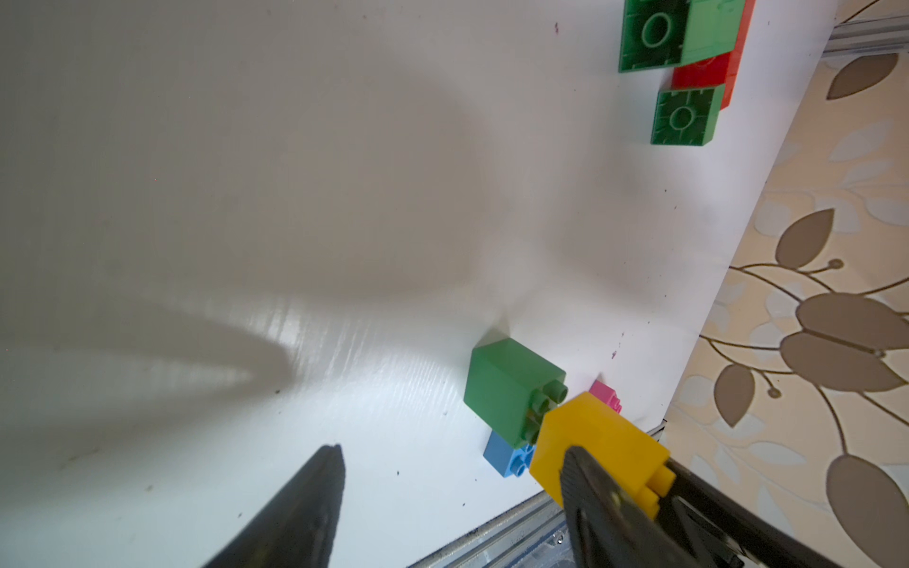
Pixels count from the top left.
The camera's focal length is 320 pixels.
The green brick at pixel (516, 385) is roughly 4.1 centimetres across.
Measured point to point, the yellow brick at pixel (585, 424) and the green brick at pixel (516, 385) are 3.2 centimetres apart.
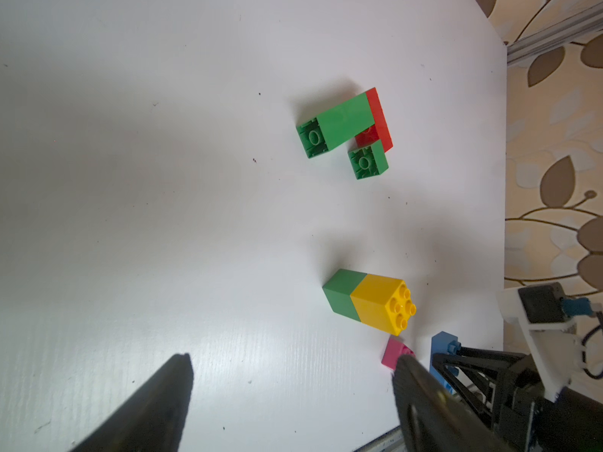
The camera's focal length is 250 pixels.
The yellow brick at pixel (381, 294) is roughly 5.2 centimetres across.
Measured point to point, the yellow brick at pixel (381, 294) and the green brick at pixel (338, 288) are 4.5 centimetres apart.
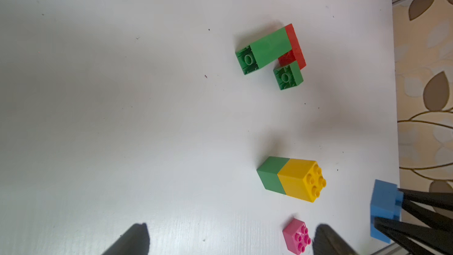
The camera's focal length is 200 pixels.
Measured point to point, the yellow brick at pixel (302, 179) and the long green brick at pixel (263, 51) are 15.3 centimetres apart.
